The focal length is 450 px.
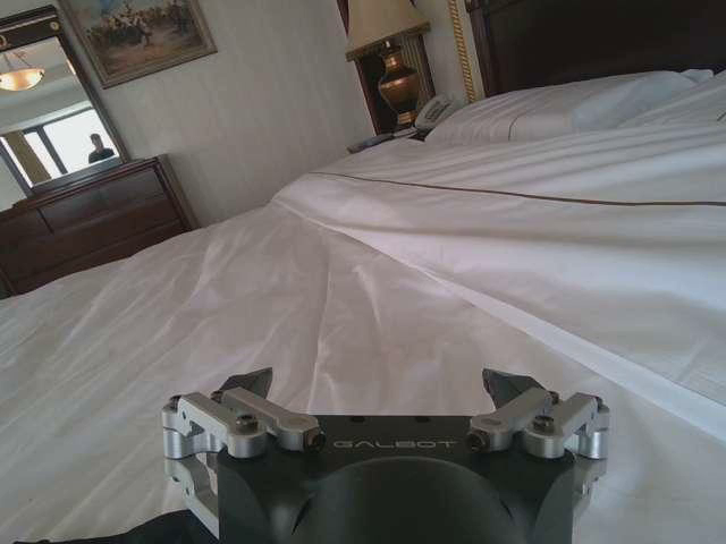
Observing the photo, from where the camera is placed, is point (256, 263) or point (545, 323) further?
point (256, 263)

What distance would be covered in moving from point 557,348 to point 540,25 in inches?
57.72

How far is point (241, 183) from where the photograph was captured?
11.070 ft

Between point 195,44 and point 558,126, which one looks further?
point 195,44

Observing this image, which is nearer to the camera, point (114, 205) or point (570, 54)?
point (570, 54)

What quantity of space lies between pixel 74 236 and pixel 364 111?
222.1cm

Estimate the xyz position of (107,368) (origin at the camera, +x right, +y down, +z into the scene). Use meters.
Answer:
(-0.382, 0.143, 0.672)

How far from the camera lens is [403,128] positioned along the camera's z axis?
2263 millimetres

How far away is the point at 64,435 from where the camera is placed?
0.536 metres

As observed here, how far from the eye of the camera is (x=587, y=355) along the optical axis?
0.358 m

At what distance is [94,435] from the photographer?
524 mm

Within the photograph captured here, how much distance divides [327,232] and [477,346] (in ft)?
1.962

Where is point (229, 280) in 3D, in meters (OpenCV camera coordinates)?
(-0.246, 0.010, 0.852)

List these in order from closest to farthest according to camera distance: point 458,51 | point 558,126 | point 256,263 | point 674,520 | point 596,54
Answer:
1. point 674,520
2. point 256,263
3. point 558,126
4. point 596,54
5. point 458,51

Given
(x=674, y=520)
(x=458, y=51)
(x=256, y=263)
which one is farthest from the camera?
(x=458, y=51)

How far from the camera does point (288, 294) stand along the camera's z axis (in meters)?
0.725

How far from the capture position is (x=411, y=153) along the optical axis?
3.835ft

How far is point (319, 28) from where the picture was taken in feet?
10.573

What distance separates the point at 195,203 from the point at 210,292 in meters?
2.734

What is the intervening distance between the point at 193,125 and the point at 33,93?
96.7 cm

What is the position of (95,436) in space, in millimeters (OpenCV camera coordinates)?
(-310, 191, 521)

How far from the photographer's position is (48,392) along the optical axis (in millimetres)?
657

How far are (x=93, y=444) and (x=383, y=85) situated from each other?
2106 millimetres
